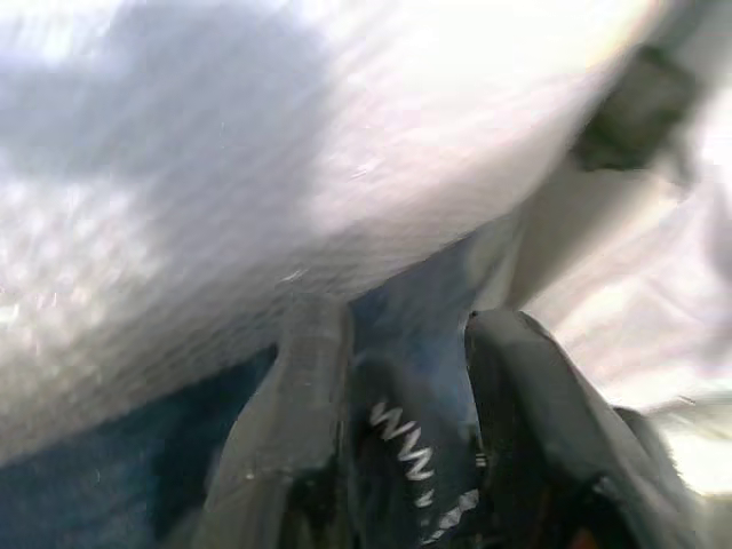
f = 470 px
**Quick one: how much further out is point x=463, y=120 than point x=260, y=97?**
6.0 cm

